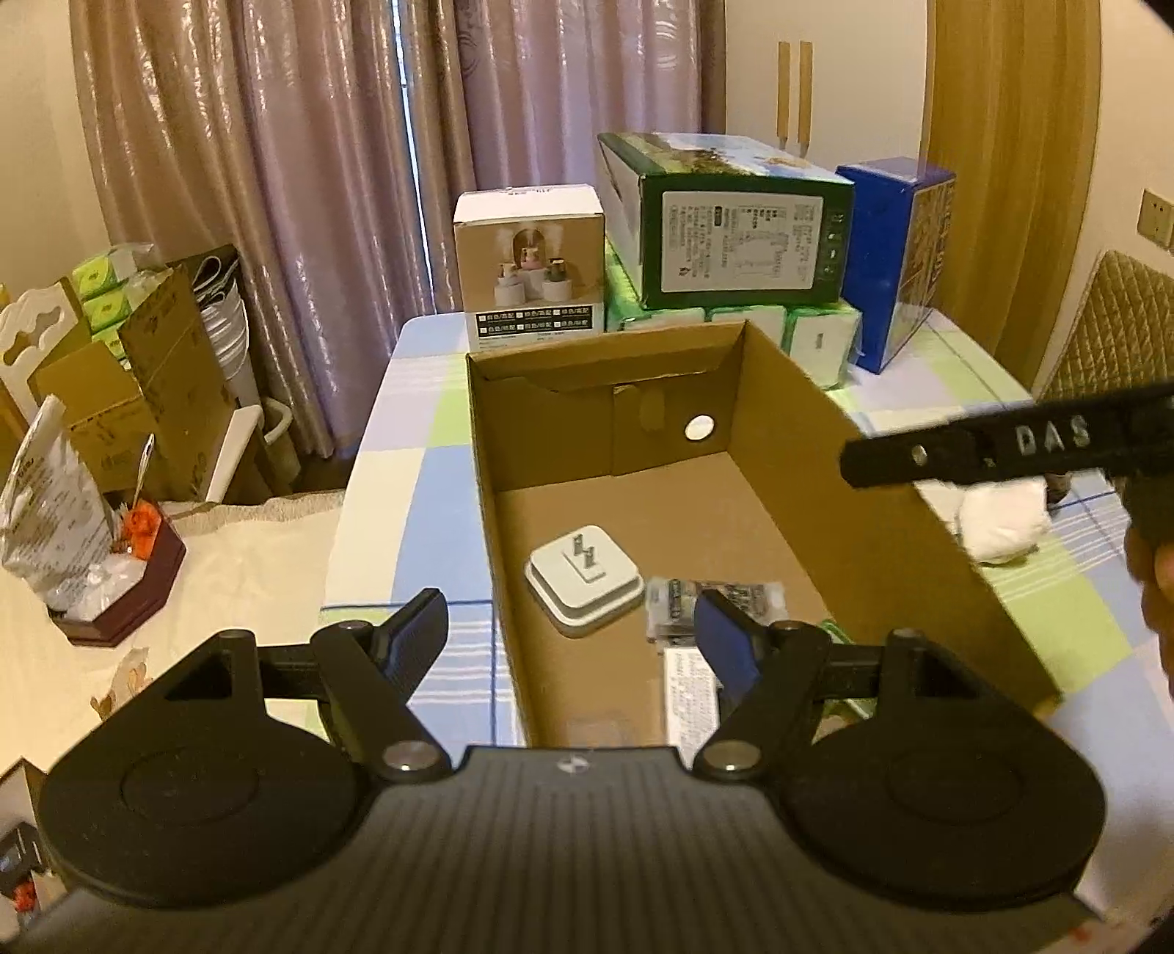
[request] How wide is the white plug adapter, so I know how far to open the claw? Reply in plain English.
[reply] Maybe 6.3 centimetres.
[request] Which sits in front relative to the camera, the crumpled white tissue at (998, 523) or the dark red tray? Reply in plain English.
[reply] The crumpled white tissue, by the look of it.
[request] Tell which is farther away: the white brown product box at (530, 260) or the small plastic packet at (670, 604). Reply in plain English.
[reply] The white brown product box lies farther out.
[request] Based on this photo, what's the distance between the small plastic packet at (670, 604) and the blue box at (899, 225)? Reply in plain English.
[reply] About 44.5 centimetres apart.
